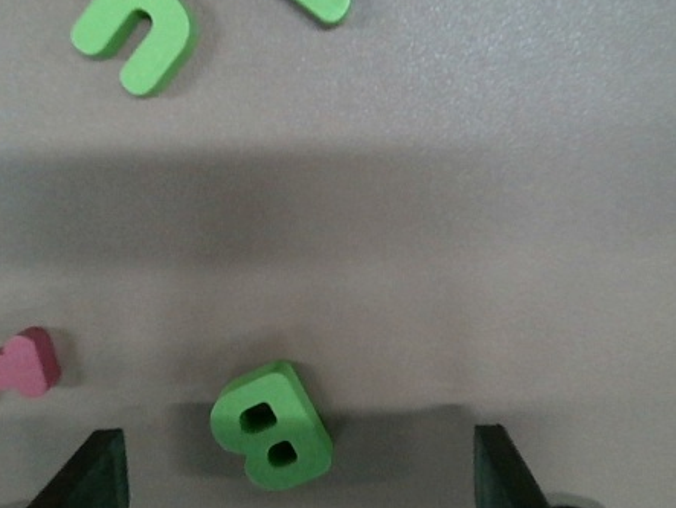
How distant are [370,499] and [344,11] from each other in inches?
5.02

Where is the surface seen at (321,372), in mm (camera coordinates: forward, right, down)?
(158, -4, 31)

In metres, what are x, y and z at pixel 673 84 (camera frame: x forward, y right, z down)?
(0.139, 0.081, -0.041)

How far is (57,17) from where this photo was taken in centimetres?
13.9

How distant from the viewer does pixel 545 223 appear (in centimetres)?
14.7

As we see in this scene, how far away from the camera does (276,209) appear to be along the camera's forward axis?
14.8 cm

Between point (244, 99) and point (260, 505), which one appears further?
point (260, 505)

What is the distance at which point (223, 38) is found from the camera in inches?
5.49

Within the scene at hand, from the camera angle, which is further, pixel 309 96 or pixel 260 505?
pixel 260 505

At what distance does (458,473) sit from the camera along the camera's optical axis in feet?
0.536

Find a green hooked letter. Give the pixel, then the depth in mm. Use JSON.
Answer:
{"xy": [168, 35], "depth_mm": 133}

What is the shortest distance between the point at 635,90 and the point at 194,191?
0.111m

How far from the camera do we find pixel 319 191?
0.147m

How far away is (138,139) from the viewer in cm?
14.5

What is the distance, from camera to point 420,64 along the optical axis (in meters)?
0.140

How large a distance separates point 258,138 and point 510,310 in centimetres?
7.7

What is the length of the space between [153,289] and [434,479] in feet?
0.299
